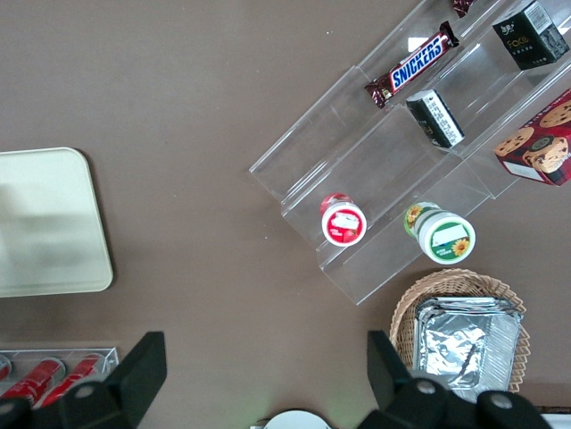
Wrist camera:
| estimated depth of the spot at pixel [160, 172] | 0.60 m |
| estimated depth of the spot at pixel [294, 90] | 0.56 m |
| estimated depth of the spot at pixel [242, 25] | 0.53 m |
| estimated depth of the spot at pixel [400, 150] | 0.58 m |
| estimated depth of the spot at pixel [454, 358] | 0.61 m |
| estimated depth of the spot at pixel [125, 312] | 0.67 m |
